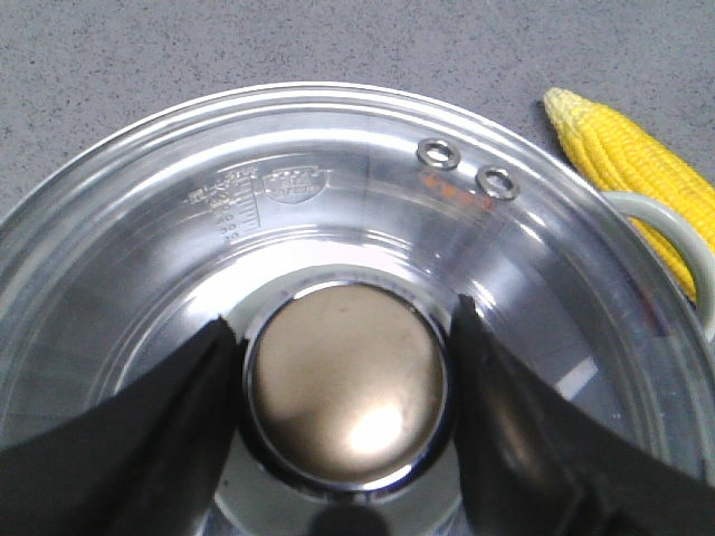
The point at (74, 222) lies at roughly 18.3 centimeters from the camera.
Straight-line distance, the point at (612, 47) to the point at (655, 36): 4.0 centimeters.
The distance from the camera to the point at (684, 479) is 6.9 centimeters.
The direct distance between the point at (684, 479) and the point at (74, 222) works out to 18.0 centimeters.
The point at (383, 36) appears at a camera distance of 41.1 centimeters.
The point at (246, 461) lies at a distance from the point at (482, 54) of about 37.3 centimeters.
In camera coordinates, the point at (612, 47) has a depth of 42.6 centimeters.
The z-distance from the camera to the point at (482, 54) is 41.2 centimeters.
